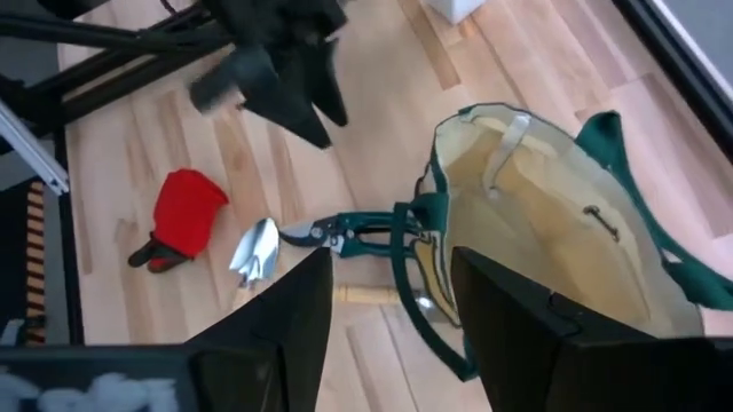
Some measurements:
**Question:** Should someone behind the camera, looking the same way, grab the green strap @ (x=706, y=286) with their left or right hand if they want to reach across their body?
**Answer:** left

**Question:** To get the green strap @ (x=706, y=286) out of the picture by the longest sideways route, do I slide it left or right?
**Answer:** left

